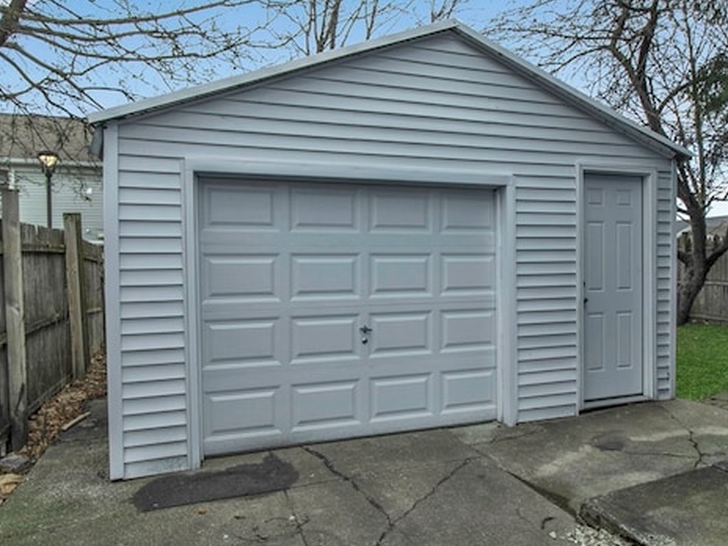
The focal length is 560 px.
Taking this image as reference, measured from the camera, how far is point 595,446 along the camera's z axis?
4.29 metres

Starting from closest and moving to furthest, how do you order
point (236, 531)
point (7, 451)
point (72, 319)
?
point (236, 531) < point (7, 451) < point (72, 319)

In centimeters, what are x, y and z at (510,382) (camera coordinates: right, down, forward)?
(132, 98, 492)

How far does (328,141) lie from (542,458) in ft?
9.60

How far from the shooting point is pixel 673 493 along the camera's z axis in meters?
3.24

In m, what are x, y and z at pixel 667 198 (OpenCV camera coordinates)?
(3.06, -0.75, 5.44)

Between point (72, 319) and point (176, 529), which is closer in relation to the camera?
point (176, 529)

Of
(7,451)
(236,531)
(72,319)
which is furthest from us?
(72,319)

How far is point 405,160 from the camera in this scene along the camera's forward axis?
182 inches

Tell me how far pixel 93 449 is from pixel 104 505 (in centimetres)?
124

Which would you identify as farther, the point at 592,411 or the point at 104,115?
the point at 592,411

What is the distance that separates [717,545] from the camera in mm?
2662

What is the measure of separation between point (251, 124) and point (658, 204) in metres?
3.95

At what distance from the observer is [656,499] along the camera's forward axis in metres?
3.17

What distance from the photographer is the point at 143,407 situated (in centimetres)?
401

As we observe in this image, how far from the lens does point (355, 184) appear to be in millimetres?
4646

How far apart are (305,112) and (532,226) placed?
2.22 metres

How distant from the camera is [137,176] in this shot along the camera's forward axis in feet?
13.1

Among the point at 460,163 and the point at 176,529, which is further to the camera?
the point at 460,163

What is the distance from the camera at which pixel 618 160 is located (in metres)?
5.22

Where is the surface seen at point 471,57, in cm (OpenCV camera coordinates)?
(94, -187, 481)

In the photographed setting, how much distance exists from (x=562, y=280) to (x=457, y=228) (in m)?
1.11

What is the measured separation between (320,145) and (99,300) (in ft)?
19.7
